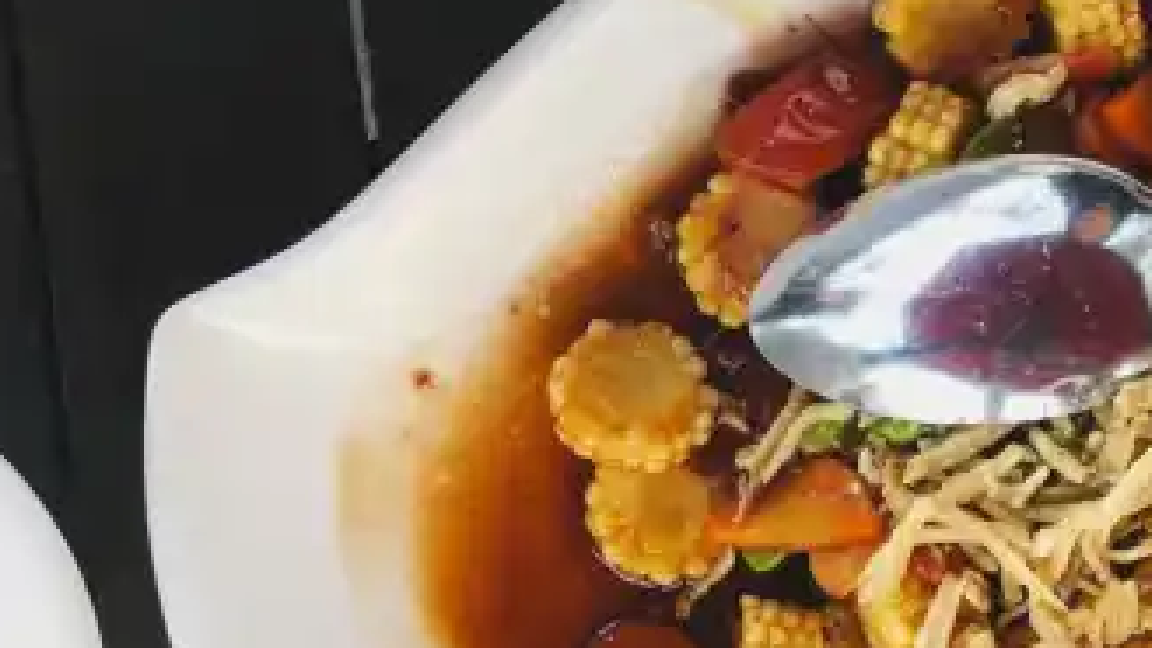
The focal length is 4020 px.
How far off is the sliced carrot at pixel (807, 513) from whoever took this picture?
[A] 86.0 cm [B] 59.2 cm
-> [B]
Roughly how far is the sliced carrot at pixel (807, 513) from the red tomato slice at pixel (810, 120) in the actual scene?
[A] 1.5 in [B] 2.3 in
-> [B]
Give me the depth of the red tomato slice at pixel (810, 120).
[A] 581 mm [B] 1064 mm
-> [A]
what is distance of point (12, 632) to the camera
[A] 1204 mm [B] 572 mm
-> [B]
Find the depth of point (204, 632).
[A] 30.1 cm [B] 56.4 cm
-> [B]
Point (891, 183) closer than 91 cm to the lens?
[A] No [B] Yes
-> [B]
